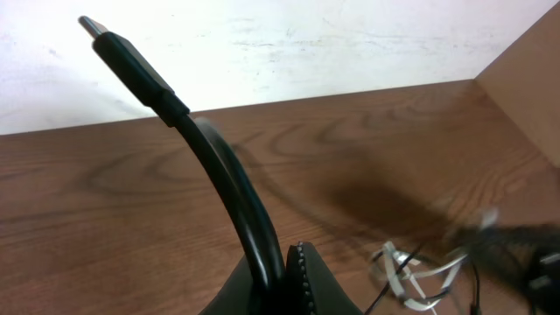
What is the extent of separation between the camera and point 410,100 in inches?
29.33

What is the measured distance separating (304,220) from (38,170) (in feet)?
1.253

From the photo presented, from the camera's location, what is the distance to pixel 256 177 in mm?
475

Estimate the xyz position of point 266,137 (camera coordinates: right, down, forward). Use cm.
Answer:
(-2.9, -3.7, 52.6)

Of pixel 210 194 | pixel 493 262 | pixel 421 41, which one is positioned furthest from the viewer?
pixel 421 41

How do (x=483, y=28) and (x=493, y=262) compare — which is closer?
(x=493, y=262)

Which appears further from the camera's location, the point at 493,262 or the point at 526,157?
the point at 526,157

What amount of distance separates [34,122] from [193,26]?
10.30 inches

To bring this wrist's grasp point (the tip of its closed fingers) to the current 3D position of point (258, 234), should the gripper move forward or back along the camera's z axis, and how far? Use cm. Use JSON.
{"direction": "back", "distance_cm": 2.2}

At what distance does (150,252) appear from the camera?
366 mm

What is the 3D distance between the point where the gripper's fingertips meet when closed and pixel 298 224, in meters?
0.365

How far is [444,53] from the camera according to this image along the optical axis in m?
0.700

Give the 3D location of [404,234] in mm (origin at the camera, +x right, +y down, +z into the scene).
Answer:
(219, 136, 505)

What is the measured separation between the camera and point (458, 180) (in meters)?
0.630

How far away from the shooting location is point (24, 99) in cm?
35.7

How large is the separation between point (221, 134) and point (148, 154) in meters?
0.124

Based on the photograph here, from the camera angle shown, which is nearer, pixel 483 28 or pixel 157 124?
pixel 157 124

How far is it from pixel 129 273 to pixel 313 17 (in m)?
0.439

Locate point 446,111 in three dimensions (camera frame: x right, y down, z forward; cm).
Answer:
(44.7, -12.6, 76.8)

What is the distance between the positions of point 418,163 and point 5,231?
690 mm

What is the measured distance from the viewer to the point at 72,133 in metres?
0.417

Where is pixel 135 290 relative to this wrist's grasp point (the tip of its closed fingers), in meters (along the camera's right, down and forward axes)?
(-0.175, 0.126, 0.243)

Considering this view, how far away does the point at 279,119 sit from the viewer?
0.561 m

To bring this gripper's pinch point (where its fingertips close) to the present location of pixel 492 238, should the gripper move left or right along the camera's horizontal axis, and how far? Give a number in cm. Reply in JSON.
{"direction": "right", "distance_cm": 18.7}

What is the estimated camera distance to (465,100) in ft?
2.745

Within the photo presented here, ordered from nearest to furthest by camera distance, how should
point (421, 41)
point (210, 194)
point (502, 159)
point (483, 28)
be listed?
point (210, 194)
point (421, 41)
point (483, 28)
point (502, 159)

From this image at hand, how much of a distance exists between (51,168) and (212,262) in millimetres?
253
